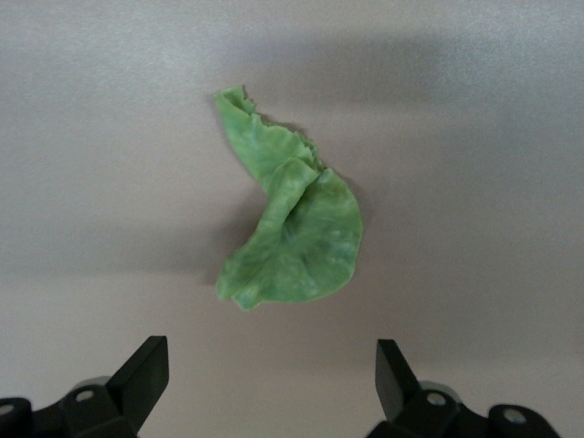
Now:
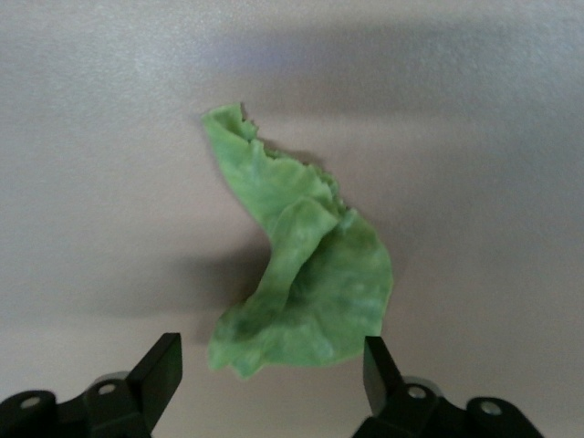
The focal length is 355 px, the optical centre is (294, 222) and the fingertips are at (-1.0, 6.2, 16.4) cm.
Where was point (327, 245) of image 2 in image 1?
[309, 196]
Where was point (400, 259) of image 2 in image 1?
[368, 210]
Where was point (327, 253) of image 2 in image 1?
[309, 202]
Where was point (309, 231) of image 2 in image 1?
[296, 182]
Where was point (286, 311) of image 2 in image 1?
[279, 251]
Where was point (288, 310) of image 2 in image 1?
[280, 251]
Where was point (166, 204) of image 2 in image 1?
[183, 167]
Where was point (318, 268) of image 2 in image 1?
[303, 215]
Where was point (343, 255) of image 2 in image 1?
[322, 203]
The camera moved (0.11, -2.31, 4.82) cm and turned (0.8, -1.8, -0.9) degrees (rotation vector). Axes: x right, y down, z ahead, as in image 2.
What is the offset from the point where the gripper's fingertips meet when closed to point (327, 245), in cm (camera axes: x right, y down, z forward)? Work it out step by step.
Match in image 1: (309, 196)
Lens distortion: small
With the camera's turn undone = (309, 196) rotated by (-0.8, 1.8, 0.9) degrees = (321, 201)
Disparity in y = 201 - 245 = -44 px
Pixels from centre = 201 - 222 = -21 px
Depth = (focal length · move down - pixels from centre · move ahead) / disparity = (355 · (-2.31) - (-21) · 4.82) / (-44) = (-820.05 - (-101.22)) / (-44) = -718.83 / (-44) = 16.3 cm
Right of the camera = (x - centre x) · depth / focal length = (327 - 294) · 16.3 / 355 = 1.5 cm
Down from the camera = (y - centre y) · depth / focal length = (245 - 222) · 16.3 / 355 = 1.1 cm
From the fingertips = (right, down, depth) - fingertips = (1.5, 1.1, 16.3) - (-1.0, 6.2, 16.4) = (2.5, -5.1, -0.1) cm
Would the fingertips close on that exact spot? no
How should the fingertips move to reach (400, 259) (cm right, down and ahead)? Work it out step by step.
Match in image 1: (368, 210)
Lens distortion: small
With the camera's turn undone = (368, 210) rotated by (-0.8, 1.8, 0.9) degrees = (380, 216)
Disparity in y = 216 - 259 = -43 px
Pixels from centre = 216 - 222 = -6 px
Depth = (focal length · move down - pixels from centre · move ahead) / disparity = (355 · (-2.31) - (-6) · 4.82) / (-43) = (-820.05 - (-28.92)) / (-43) = -791.13 / (-43) = 18.4 cm
Right of the camera = (x - centre x) · depth / focal length = (400 - 294) · 18.4 / 355 = 5.5 cm
Down from the camera = (y - centre y) · depth / focal length = (259 - 222) · 18.4 / 355 = 1.9 cm
From the fingertips = (right, down, depth) - fingertips = (5.5, 1.9, 18.4) - (-1.0, 6.2, 16.4) = (6.5, -4.3, 2.0) cm
Would the fingertips close on that exact spot? no
